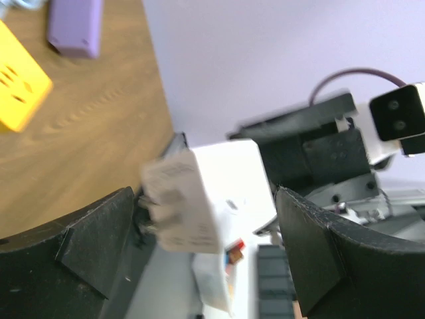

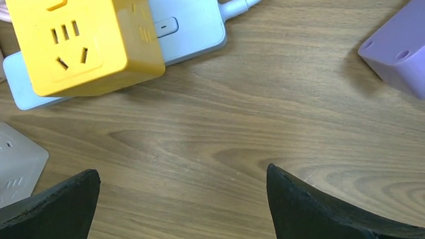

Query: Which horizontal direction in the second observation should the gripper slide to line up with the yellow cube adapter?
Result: Left.
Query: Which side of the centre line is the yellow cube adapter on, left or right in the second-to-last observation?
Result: Left.
